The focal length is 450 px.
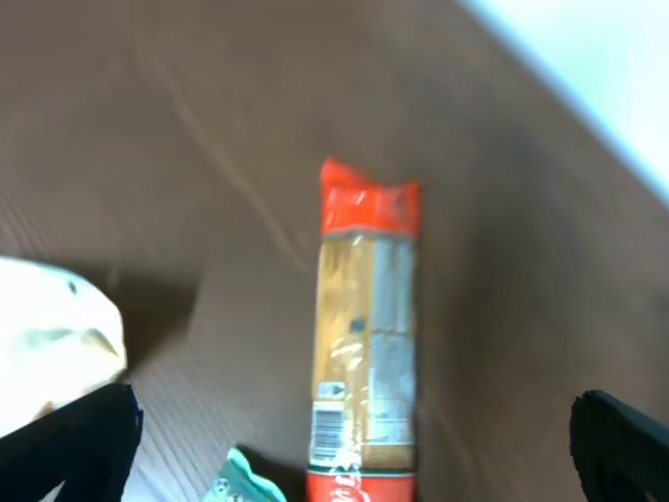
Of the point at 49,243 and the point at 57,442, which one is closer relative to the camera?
the point at 57,442

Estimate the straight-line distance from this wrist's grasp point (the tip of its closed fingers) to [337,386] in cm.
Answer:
25.4

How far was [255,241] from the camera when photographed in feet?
1.319

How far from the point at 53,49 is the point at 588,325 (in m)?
0.571

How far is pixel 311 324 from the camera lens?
38.5cm

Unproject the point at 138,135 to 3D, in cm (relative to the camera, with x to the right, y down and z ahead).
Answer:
(-17.9, -10.6, 42.2)

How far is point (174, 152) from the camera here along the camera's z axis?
421 millimetres

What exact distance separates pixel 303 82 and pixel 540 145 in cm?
25.5

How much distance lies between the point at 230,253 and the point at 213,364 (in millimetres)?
94

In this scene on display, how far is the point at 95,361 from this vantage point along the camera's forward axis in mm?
310

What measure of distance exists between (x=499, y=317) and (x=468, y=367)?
55 millimetres

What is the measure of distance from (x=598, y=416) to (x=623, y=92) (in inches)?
18.64

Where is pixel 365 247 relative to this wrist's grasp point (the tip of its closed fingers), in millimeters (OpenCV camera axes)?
(23, -37, 277)

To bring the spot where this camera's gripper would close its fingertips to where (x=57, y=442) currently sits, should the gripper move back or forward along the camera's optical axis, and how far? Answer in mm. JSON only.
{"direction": "back", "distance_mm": 20}

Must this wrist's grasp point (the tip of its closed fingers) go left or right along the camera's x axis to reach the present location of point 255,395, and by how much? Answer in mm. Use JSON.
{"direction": "left", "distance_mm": 66}

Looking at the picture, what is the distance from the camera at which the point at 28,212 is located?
391 mm

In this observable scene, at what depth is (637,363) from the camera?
1.324 ft

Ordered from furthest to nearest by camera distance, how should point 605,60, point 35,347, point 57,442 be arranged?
point 605,60
point 35,347
point 57,442

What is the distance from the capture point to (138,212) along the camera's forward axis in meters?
0.400

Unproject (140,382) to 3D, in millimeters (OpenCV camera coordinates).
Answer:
(-151, 103, 358)

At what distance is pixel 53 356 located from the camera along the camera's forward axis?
0.315m

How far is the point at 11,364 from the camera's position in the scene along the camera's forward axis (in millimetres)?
322

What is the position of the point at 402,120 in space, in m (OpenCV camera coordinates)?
(0.069, -0.132, 0.457)

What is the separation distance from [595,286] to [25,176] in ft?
1.734

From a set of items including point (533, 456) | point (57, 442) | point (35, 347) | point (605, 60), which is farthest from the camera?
point (605, 60)

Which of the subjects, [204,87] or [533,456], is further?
[204,87]
